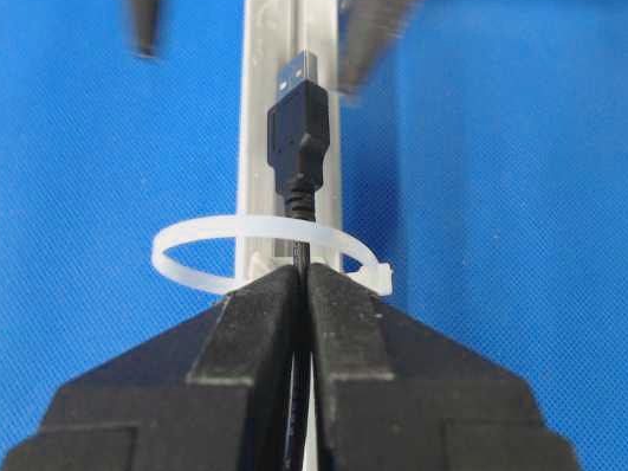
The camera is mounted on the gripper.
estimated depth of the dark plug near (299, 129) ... 6 inches
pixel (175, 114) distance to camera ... 10 inches
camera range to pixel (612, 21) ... 11 inches
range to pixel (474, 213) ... 10 inches
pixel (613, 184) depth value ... 10 inches
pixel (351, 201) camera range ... 10 inches
